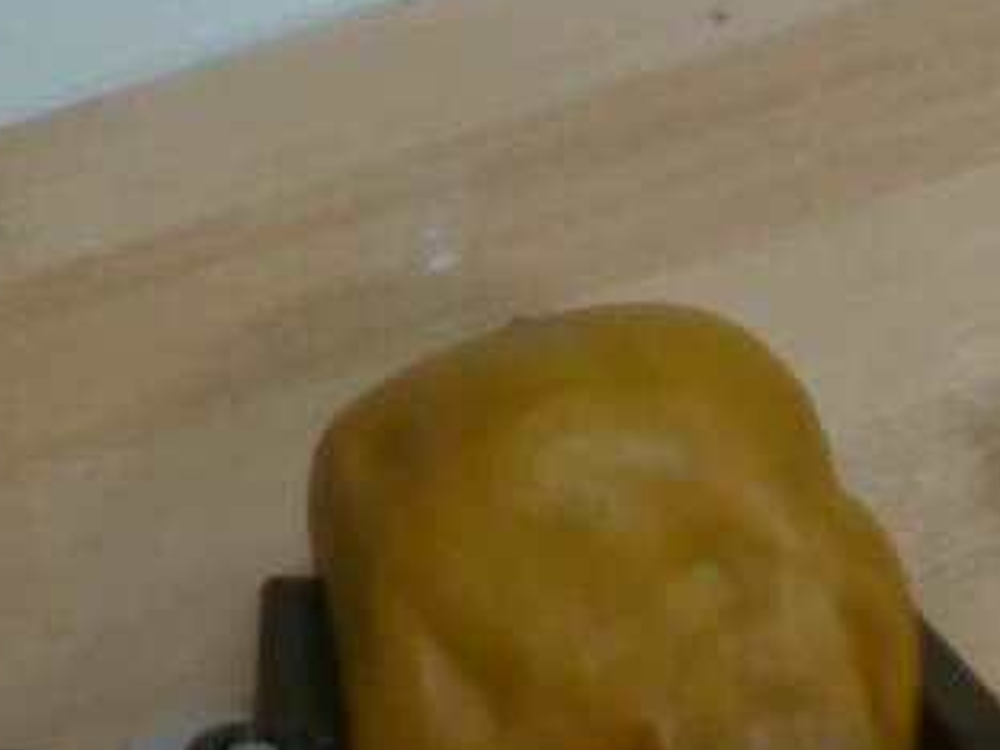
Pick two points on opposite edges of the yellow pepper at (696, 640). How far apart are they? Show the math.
Physical span ~ 4.5 cm
Endpoints: (342, 660), (914, 629)
Span in the image = sqrt((914 - 342)**2 + (660 - 629)**2) = 573 px
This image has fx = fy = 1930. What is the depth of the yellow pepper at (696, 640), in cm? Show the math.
Distance = focal length * physical span / span in the image = 1930 * 4.5 / 573 = 15.2 cm
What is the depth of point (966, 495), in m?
0.217
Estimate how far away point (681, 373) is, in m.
0.161
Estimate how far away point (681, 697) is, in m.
0.143
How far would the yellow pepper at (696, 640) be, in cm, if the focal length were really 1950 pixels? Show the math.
Distance = focal length * physical span / span in the image = 1950 * 4.5 / 573 = 15.3 cm
